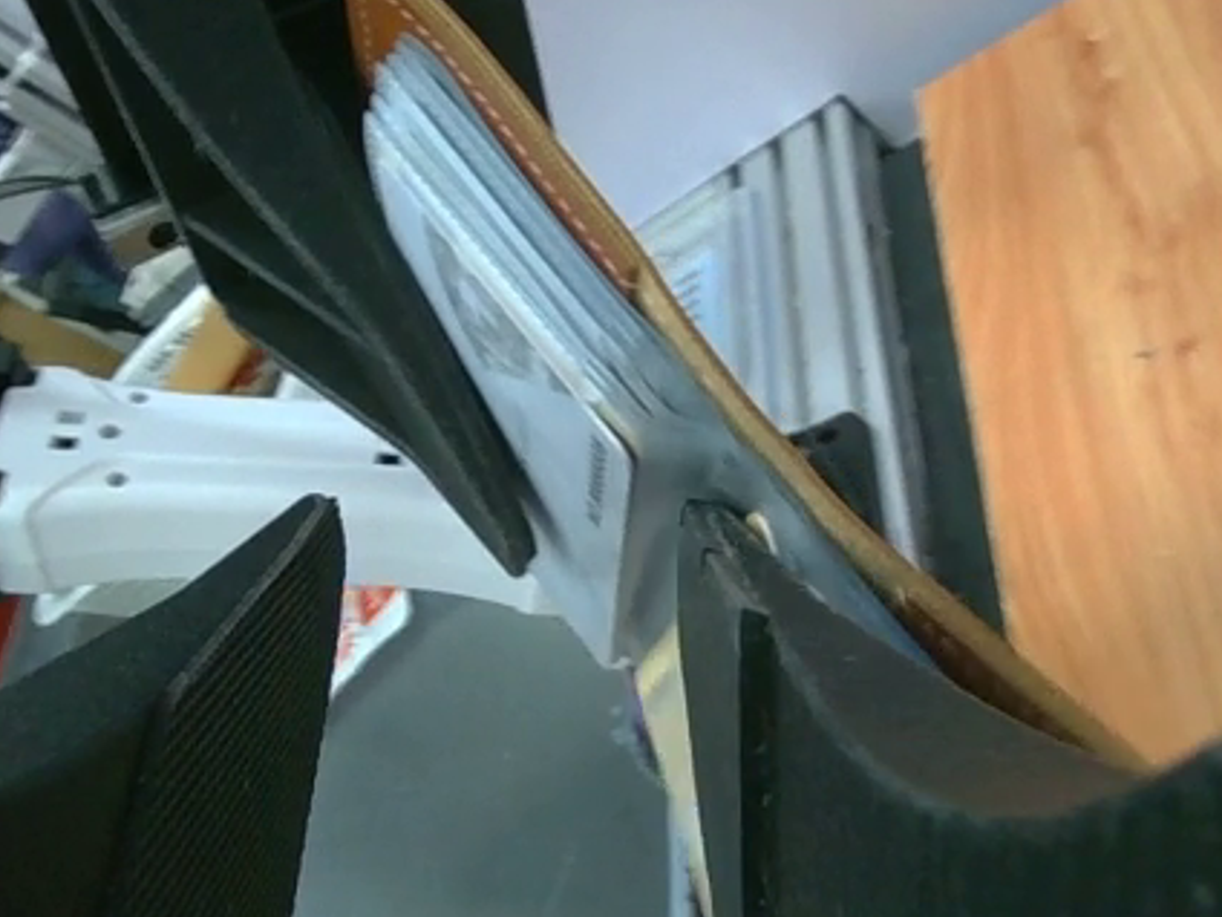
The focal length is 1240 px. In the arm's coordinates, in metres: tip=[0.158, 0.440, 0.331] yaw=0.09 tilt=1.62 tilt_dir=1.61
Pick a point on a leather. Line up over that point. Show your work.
Leather: pixel (390, 4)
Where the gripper would land: (617, 594)
Error right in the image ≈ 0.019 m (measured parallel to the ground, though from here the point appears left of the landing spot)
Error up in the image ≈ 0.044 m
Image right, in the arm's axes = (cos(yaw), sin(yaw)) = (cos(0.09), sin(0.09)) = (0.996, 0.090)
Image up, in the arm's axes = (-sin(yaw), cos(yaw)) = (-0.090, 0.996)
Move = error right × image right + error up × image up = 0.019 × (0.996, 0.090) + 0.044 × (-0.090, 0.996) = (0.015, 0.046) m
Target = tip + move = (0.158, 0.440) + (0.015, 0.046) = (0.173, 0.486) m
Length of the move = √(0.015² + 0.046²) = 0.048 m
Lined up before moving (within 0.02 m)? 0.048 ≥ 0.02, so no
